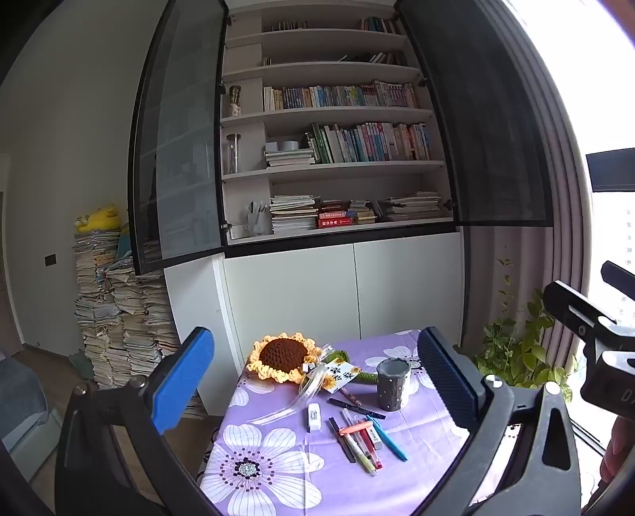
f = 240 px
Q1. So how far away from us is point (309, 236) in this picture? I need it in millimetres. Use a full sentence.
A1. In camera coordinates, point (309, 236) has a depth of 948 mm.

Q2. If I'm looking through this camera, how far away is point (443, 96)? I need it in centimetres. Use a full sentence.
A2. The camera is separated from point (443, 96) by 86.2 cm.

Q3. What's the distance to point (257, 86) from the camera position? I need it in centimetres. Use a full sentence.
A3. Along the camera's viewing axis, point (257, 86) is 91.3 cm out.

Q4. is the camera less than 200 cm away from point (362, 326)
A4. yep

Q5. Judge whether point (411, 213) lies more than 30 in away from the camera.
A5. yep

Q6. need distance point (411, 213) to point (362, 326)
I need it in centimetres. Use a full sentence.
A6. The 3D distance between point (411, 213) and point (362, 326) comes to 56.6 cm.

